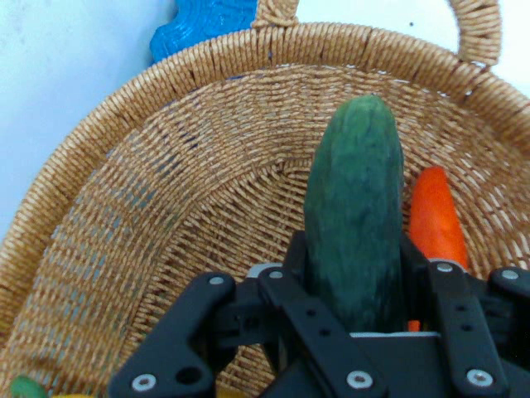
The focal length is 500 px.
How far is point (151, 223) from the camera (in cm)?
29.5
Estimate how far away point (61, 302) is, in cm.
26.5
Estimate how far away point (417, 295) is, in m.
0.155
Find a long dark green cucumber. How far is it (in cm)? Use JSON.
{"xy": [356, 225], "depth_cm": 15.5}
